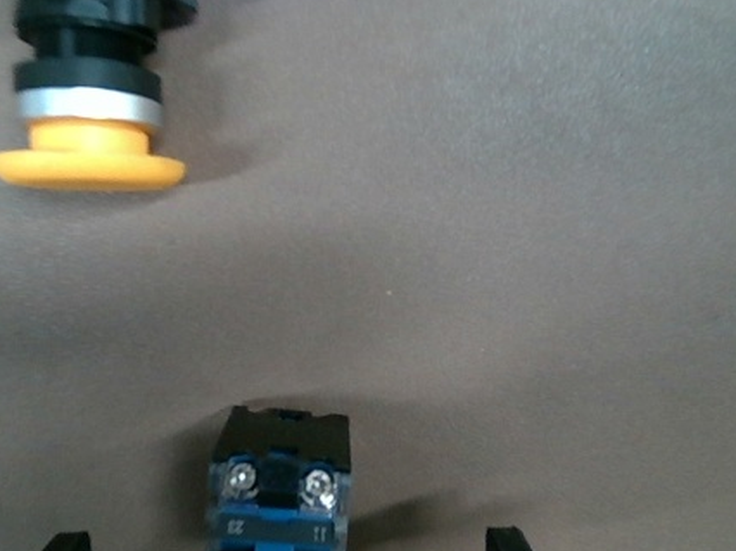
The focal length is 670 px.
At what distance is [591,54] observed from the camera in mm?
158

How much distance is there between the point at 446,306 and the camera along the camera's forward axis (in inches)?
6.47

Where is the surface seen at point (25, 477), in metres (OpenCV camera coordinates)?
(-0.088, 0.052, 0.165)

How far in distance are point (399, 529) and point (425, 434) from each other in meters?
0.027

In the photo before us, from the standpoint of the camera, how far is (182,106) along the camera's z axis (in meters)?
0.155

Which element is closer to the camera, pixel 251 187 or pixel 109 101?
pixel 109 101

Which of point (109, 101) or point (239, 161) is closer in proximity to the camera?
point (109, 101)

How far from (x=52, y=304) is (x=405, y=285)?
0.283ft

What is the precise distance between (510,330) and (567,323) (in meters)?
0.014

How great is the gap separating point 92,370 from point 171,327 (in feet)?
0.076

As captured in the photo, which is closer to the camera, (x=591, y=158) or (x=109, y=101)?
(x=109, y=101)

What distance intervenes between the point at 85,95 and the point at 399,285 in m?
0.081

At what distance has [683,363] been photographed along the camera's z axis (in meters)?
0.169

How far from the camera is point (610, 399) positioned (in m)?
0.169

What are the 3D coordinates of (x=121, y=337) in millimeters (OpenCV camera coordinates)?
(-61, 15, 161)

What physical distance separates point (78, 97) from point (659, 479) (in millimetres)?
163

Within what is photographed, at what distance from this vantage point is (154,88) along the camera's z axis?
13.6cm

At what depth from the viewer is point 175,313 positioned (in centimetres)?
16.1

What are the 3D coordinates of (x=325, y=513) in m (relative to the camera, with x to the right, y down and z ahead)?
(-0.009, 0.050, 0.137)

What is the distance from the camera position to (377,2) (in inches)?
6.09

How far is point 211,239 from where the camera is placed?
16.0 centimetres
